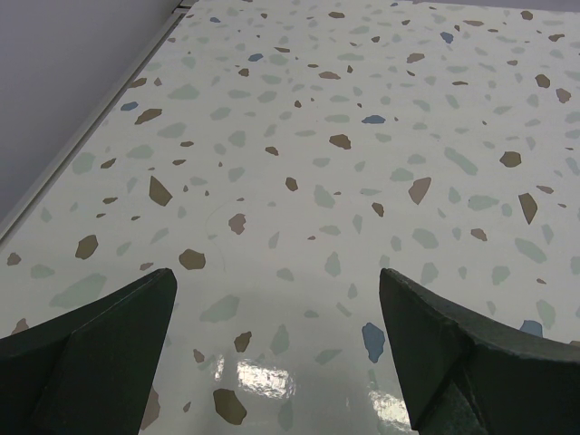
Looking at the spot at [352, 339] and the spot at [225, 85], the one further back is the spot at [225, 85].
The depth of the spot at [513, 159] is 27 cm.
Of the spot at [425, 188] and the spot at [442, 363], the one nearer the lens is the spot at [442, 363].
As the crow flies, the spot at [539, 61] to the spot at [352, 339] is 33 cm.
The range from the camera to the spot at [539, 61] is 34 cm.
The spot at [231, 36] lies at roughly 38 cm from the camera.
